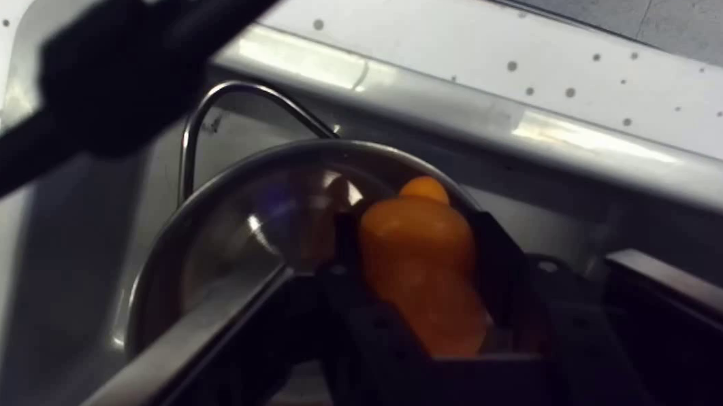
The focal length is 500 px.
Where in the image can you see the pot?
(237, 243)

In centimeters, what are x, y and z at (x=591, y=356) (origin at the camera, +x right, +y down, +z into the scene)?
(4.0, 2.7, 9.1)

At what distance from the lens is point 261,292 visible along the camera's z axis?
0.369 ft

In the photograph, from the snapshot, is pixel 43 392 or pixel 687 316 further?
pixel 43 392

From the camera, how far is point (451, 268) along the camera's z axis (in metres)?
0.16

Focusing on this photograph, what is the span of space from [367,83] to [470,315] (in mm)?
79

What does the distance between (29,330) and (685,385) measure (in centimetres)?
21.4

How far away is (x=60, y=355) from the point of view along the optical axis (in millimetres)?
215

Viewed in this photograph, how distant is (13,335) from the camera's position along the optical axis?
0.18m

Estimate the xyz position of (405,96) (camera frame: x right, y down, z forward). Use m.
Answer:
(0.014, -0.034, 0.158)

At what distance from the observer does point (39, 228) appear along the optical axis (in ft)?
0.59

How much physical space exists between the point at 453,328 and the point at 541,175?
0.10 metres

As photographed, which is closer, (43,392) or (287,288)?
(287,288)

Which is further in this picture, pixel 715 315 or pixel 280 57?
pixel 280 57

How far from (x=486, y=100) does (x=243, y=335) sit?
0.10 metres

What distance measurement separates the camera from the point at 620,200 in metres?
0.22

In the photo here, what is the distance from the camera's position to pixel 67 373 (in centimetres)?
22.1

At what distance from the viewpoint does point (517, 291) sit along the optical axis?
0.13 m
